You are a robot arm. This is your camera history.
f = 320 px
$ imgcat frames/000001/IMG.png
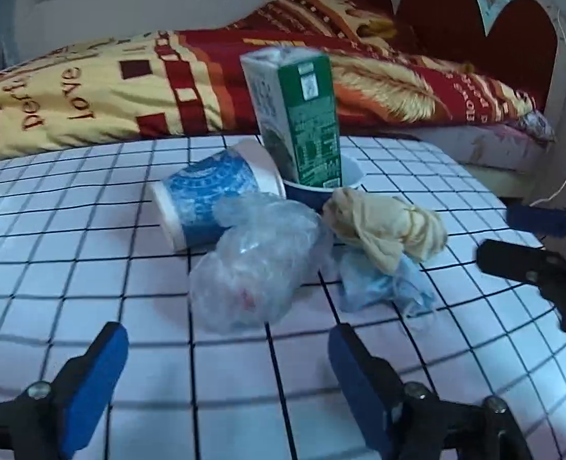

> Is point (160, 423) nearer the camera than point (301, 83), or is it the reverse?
point (160, 423)
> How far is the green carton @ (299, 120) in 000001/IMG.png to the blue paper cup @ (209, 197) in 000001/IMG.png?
about 76 mm
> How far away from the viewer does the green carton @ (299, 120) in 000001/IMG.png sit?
about 185 mm
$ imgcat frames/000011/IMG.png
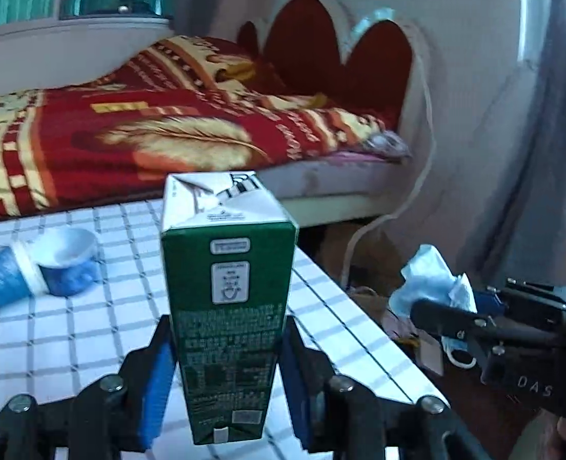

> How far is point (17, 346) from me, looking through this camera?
about 202 mm
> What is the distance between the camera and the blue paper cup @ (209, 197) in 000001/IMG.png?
about 200 mm
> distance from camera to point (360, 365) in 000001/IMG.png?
about 82 mm
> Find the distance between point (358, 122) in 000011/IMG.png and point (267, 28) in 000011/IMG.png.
about 1106 mm
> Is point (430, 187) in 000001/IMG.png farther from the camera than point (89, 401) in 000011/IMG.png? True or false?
true
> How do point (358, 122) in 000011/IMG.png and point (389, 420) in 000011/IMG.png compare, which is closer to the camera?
point (389, 420) in 000011/IMG.png
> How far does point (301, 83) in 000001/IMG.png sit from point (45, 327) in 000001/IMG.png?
about 221 mm
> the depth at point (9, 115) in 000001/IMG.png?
about 328 mm
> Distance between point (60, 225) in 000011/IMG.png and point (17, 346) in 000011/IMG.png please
about 234 mm
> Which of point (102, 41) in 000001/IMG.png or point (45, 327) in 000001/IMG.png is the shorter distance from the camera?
point (45, 327) in 000001/IMG.png
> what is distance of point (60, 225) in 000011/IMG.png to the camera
about 384 mm
